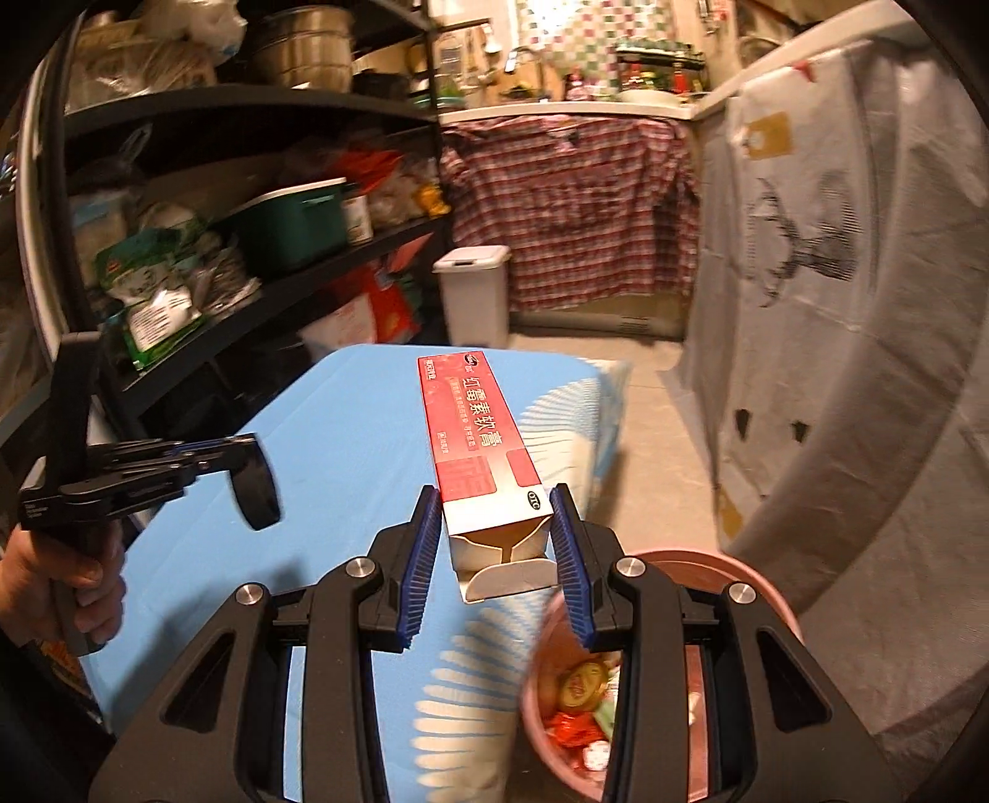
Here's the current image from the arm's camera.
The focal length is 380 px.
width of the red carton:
0.03 m.
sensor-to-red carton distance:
0.12 m.
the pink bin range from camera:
0.31 m.
